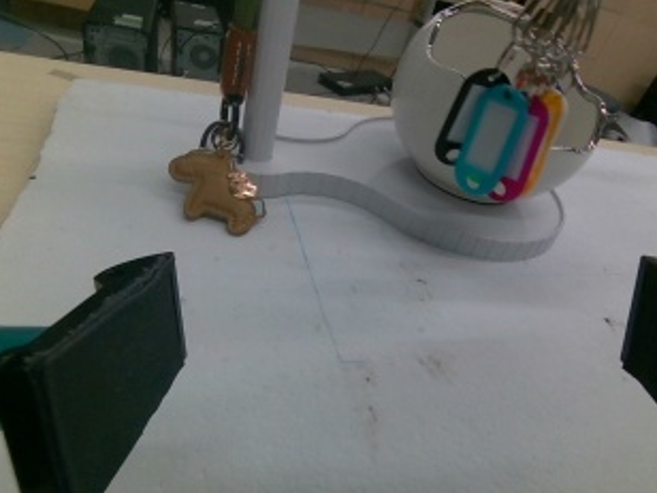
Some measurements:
estimated depth of the white stand at 457,220: 28 centimeters.
estimated depth of the brown horse-shaped fob at 218,186: 25 centimeters.
estimated depth of pixel 289,182: 28 centimeters.
estimated depth of pixel 293,158: 29 centimeters.
estimated depth of pixel 449,50: 31 centimeters.
estimated depth of pixel 5,88: 35 centimeters.
Euclidean distance the white stand at 457,220 to the brown horse-shaped fob at 218,186: 14 centimeters.
